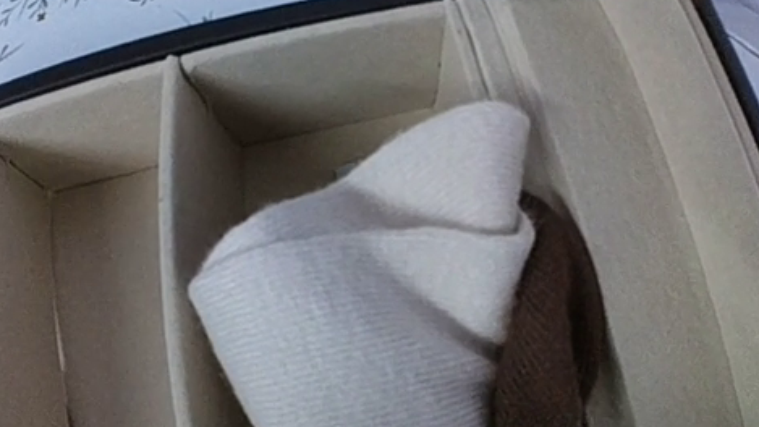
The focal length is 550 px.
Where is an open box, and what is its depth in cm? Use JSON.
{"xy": [635, 225], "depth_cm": 9.1}
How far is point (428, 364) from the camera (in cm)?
7.0
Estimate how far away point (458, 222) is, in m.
0.077
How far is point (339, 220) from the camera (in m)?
0.075
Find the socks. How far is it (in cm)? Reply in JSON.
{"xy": [376, 355], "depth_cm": 6.8}
